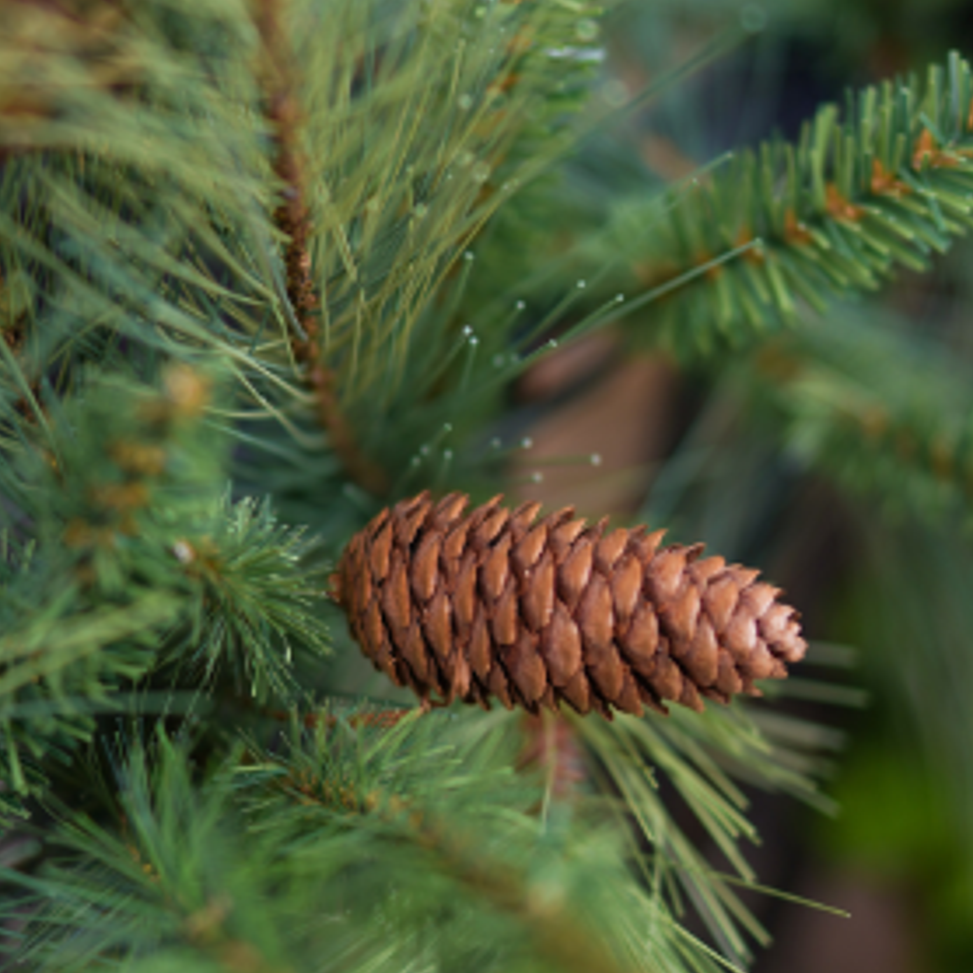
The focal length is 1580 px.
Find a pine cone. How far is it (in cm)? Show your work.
Position in the image: (554, 610)
Endpoints: (330, 582), (806, 649)
Size in pixels = √((806 - 330)² + (649 - 582)²) = 481 px
Physical size ≈ 7.7 cm
Distance = focal length · physical size / size in pixels = 1580 · 7.7 / 481 = 25.3 cm
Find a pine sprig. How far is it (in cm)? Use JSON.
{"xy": [852, 190], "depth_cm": 29.1}
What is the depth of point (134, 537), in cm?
20.6
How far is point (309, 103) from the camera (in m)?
0.237
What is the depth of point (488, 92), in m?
0.271
